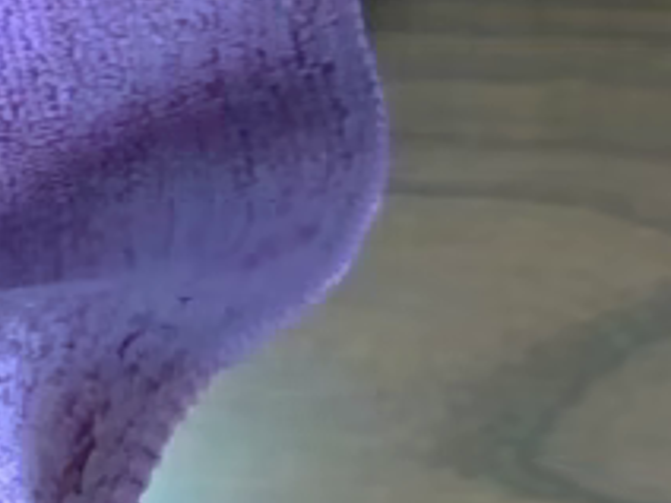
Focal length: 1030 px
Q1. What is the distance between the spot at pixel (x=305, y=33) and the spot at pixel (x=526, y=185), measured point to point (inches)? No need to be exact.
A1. 2

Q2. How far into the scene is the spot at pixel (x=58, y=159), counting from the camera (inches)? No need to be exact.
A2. 7

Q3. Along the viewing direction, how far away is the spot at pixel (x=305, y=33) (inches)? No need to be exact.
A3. 7

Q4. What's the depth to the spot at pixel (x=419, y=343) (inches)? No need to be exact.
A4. 8

